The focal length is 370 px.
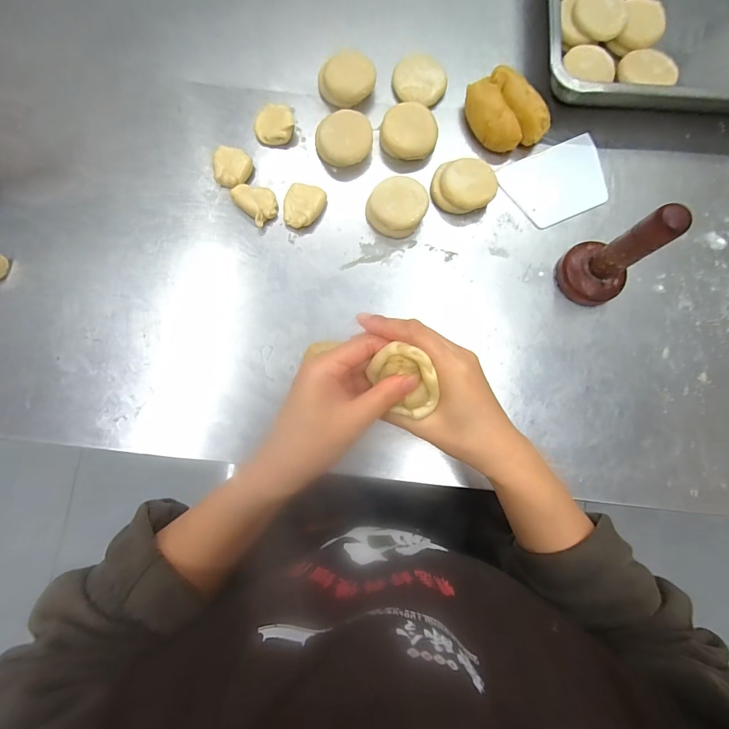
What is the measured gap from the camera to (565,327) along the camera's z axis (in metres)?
0.413

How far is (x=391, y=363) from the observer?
25.5 cm

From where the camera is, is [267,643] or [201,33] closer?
[267,643]

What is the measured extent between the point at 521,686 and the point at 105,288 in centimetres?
49.2

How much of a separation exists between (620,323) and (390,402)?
323mm

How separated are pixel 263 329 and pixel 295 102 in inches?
11.22

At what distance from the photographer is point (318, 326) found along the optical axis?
0.409 metres

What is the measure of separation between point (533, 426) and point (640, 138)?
1.246 feet

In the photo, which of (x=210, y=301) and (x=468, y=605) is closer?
(x=468, y=605)

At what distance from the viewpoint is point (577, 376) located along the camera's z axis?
404 millimetres

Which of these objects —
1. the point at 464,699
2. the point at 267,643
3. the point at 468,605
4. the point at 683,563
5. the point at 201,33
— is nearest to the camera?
the point at 464,699

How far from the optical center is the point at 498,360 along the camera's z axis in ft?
1.349

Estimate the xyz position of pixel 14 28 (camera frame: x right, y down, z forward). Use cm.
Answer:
(-43.2, -41.4, 45.5)

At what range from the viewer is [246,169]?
16.61 inches

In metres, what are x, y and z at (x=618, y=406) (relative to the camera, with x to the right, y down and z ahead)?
(0.275, 0.045, 0.399)

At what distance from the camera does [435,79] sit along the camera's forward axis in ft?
1.441

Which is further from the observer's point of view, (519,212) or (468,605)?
(519,212)

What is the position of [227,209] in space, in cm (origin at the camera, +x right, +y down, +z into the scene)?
(-15.7, -17.8, 42.3)

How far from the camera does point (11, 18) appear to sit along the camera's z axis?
0.455 m

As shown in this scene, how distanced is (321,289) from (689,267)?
0.422 metres

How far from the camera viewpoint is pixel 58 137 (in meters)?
0.433

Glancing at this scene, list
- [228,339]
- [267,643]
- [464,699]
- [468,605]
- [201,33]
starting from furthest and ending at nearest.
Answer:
[201,33] > [228,339] > [468,605] > [267,643] > [464,699]

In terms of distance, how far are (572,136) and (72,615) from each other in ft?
2.129
